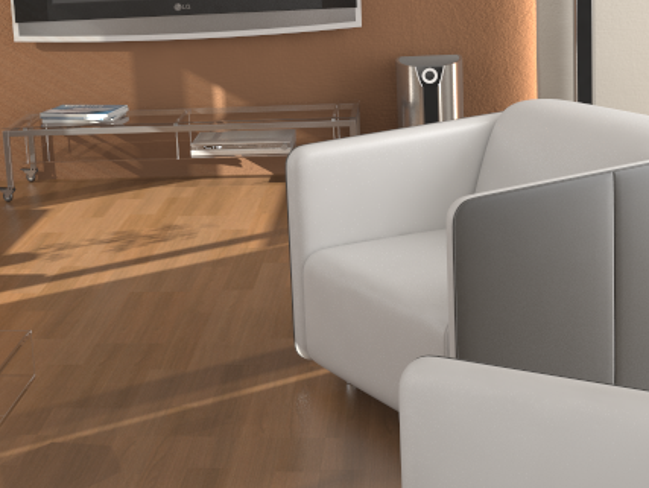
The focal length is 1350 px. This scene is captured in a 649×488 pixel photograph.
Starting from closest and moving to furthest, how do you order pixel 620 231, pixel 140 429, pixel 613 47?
1. pixel 620 231
2. pixel 140 429
3. pixel 613 47

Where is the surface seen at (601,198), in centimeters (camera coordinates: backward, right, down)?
(-325, 64, -11)

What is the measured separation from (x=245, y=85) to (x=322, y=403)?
2757 millimetres

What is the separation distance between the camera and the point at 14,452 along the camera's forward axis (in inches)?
134

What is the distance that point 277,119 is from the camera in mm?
5726

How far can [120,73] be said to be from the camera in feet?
20.2

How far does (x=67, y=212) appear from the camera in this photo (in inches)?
225

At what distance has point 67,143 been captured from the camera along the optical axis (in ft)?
20.6

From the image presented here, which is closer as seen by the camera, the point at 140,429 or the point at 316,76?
the point at 140,429

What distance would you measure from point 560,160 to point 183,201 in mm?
2486

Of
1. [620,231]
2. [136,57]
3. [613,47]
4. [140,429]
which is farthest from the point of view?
[136,57]

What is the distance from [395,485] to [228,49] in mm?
3297

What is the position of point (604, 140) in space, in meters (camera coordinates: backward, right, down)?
(-3.55, 0.71, -0.27)

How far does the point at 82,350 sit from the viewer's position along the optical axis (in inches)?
161

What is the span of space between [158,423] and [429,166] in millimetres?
1044

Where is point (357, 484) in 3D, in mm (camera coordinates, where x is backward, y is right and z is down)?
(-3196, 73, 551)

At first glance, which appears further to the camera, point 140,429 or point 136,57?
point 136,57

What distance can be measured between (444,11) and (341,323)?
9.11ft

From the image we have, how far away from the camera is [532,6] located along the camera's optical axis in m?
5.96

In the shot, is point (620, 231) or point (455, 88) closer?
point (620, 231)

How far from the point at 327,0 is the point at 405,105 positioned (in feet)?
1.91

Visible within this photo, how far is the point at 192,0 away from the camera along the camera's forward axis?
594cm

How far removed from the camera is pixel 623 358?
339 cm
